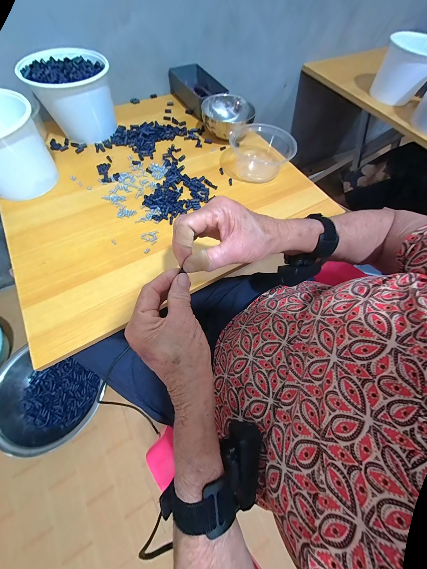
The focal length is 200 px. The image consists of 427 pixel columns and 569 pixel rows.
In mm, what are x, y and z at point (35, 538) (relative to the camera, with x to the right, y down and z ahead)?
(-473, 674, 528)

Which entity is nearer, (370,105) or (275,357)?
(275,357)

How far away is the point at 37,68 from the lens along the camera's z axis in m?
0.388

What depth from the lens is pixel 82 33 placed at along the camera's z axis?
0.430 m

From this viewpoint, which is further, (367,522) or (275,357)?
(275,357)

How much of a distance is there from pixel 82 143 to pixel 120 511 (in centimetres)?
98.4

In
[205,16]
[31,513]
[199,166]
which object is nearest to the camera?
[199,166]

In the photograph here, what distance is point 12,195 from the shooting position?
1.219ft

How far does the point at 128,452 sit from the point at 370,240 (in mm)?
842

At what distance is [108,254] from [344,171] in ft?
4.692

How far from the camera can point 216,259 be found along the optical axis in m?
0.203

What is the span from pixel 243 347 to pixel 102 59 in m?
0.634

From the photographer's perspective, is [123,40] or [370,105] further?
[370,105]

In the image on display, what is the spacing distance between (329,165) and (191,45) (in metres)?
1.164

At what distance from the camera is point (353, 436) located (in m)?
0.165

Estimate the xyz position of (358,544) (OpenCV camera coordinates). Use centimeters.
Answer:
(10.2, 18.4, 14.0)

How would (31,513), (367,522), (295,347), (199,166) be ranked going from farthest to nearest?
1. (31,513)
2. (199,166)
3. (295,347)
4. (367,522)

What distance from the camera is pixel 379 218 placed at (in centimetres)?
27.8

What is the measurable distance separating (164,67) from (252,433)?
0.827 meters

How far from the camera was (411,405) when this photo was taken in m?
0.149

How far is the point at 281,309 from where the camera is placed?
0.930 feet

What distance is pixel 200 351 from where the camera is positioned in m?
0.180

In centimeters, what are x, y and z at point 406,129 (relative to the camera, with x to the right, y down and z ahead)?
(56.1, -45.2, 57.9)
